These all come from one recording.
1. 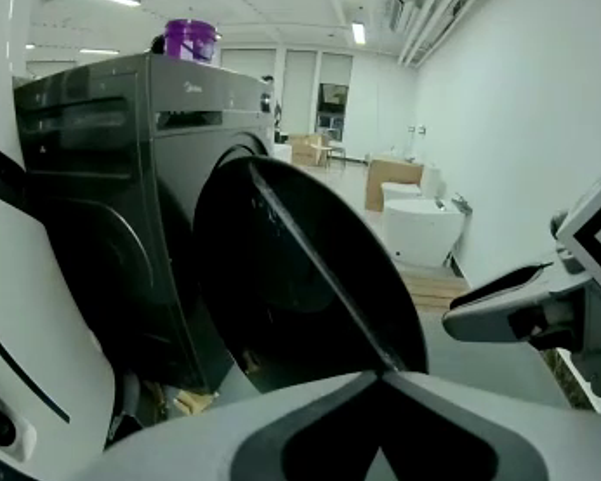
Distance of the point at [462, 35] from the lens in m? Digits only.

2.14

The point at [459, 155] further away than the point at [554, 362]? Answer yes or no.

yes

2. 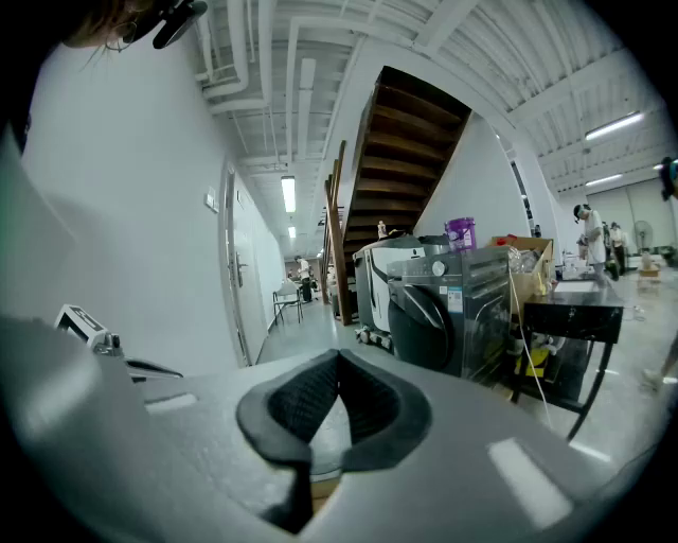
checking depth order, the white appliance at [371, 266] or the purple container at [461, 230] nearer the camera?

purple container

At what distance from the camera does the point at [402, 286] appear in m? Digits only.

0.92

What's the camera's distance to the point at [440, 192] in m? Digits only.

1.89

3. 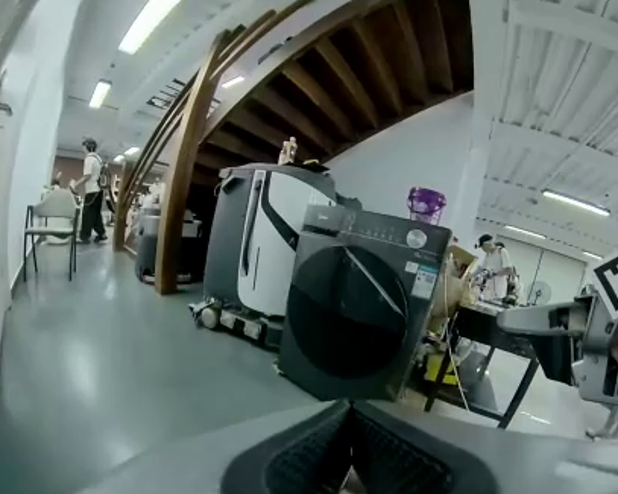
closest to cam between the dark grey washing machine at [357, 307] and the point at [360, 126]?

dark grey washing machine at [357, 307]

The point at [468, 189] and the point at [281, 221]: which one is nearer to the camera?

point at [281, 221]

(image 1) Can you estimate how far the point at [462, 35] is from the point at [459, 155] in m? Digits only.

1.55

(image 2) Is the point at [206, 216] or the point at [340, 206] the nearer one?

point at [206, 216]

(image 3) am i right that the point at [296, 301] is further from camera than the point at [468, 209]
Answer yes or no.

no

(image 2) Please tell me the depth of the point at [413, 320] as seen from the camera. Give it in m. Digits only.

0.79

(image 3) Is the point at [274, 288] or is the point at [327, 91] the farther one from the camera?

point at [327, 91]

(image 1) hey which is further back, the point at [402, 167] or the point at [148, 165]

point at [402, 167]

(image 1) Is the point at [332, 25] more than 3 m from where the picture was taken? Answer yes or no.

yes

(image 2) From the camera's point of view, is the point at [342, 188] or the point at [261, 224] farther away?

point at [261, 224]

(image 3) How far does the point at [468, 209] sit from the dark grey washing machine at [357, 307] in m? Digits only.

2.32

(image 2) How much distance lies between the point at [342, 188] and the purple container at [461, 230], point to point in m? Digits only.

2.08

